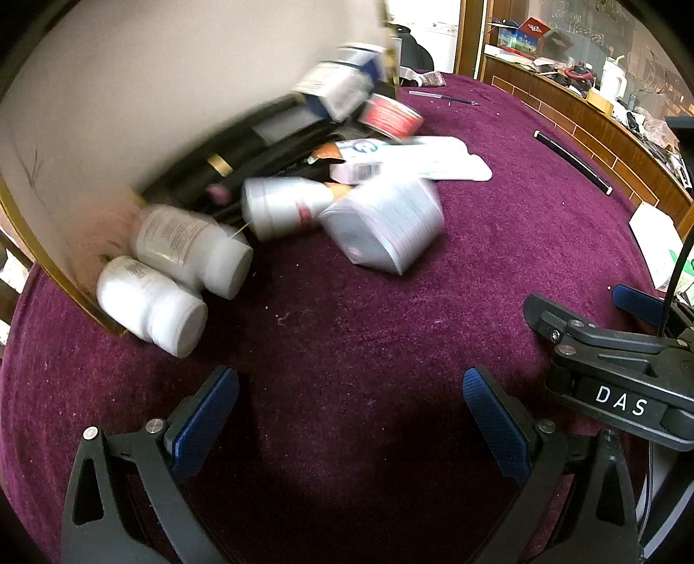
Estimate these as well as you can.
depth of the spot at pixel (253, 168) About 13.8 centimetres.
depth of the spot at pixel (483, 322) About 12.5 centimetres.
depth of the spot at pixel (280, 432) About 9.8 centimetres.
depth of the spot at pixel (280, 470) About 8.9 centimetres.
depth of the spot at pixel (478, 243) About 15.5 centimetres.
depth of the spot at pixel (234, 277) About 11.3 centimetres.
